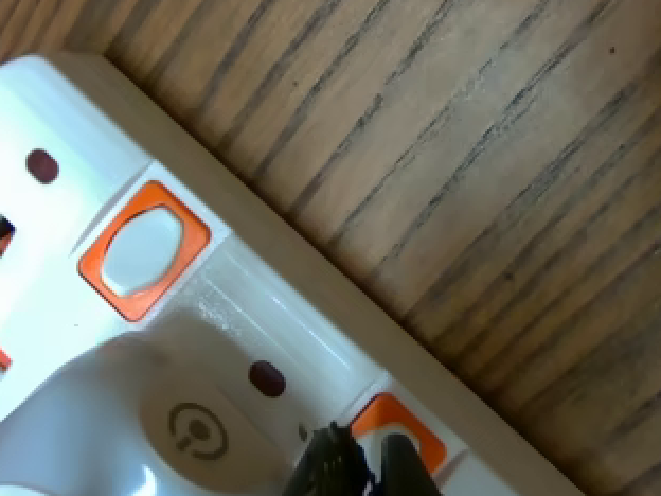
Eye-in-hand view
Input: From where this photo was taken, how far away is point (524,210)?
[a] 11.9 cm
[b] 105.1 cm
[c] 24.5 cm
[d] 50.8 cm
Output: [a] 11.9 cm
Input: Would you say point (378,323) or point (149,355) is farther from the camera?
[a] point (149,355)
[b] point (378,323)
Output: [b] point (378,323)
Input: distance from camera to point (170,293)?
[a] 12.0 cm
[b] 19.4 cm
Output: [a] 12.0 cm
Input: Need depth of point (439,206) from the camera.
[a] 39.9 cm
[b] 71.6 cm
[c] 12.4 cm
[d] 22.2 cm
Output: [c] 12.4 cm
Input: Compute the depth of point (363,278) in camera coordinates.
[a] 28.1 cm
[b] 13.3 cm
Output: [b] 13.3 cm
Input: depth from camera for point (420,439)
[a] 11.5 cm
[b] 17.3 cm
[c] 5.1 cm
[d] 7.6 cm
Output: [a] 11.5 cm
